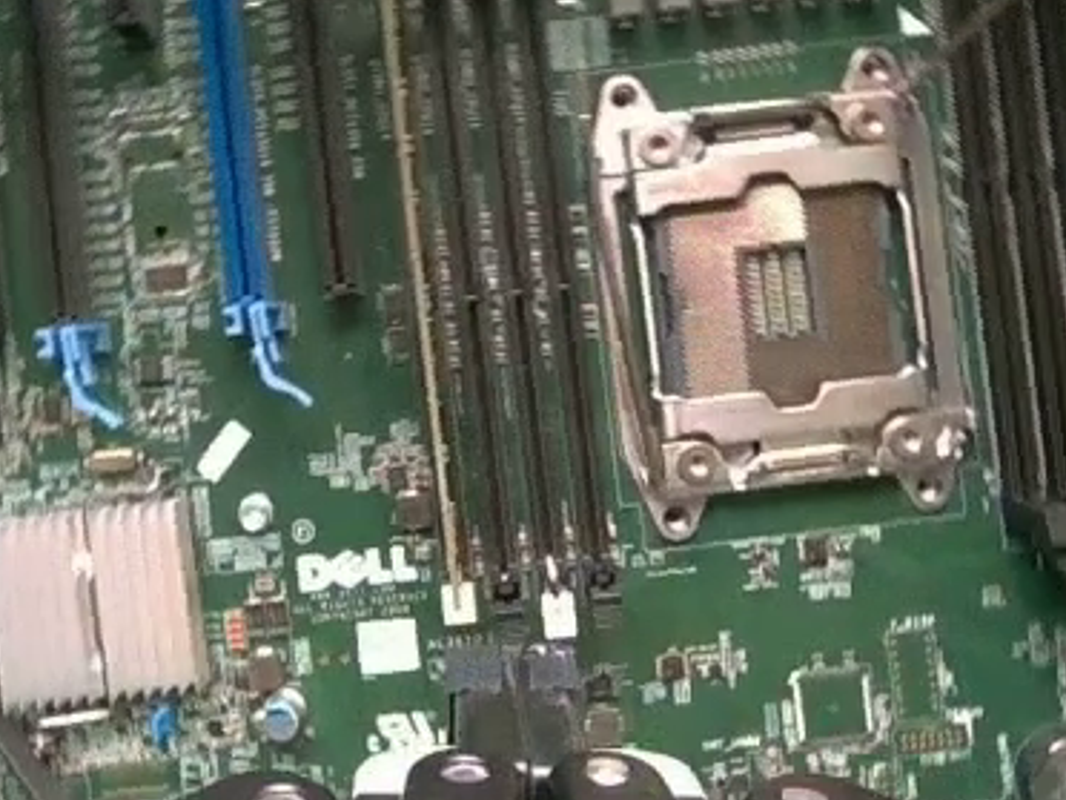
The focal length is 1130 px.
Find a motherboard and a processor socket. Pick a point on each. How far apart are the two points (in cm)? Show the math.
Motherboard: pixel (474, 282), depth ≈ 25.0 cm
Processor socket: pixel (772, 245), depth ≈ 24.9 cm
Gap in the image plane ≈ 6.6 cm
Depth gap = 25.0 − 24.9 = 0.1 cm
Total distance = √(gap in the image plane² + depth gap²) = √(6.6² + 0.1²) = 6.6 cm
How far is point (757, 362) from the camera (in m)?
0.248
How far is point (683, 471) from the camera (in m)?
0.244
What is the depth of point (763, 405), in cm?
24.5
